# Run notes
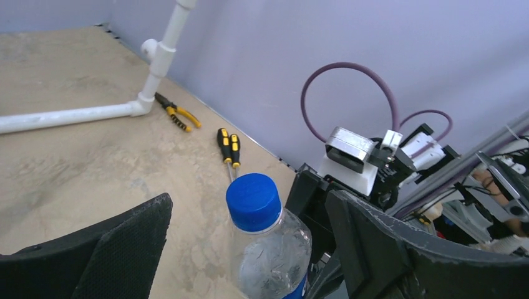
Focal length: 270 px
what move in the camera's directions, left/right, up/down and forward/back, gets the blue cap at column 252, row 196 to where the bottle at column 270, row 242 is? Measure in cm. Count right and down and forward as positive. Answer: (1.0, 3.0, 1.3)
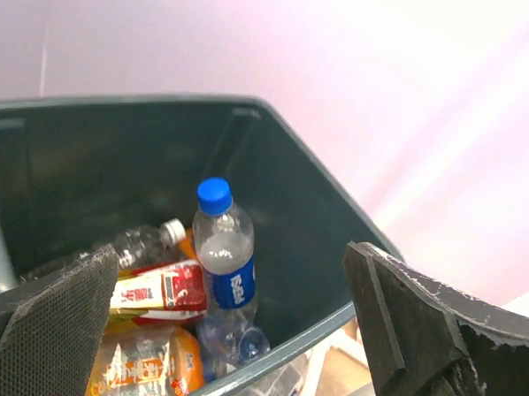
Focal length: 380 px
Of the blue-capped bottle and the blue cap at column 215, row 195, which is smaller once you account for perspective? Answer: blue cap
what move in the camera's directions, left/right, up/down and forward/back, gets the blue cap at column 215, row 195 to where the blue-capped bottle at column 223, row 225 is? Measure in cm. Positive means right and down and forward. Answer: (0.5, 2.9, 2.0)
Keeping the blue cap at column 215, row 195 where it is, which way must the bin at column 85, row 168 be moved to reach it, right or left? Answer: right
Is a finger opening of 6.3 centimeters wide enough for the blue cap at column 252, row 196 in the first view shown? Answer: yes
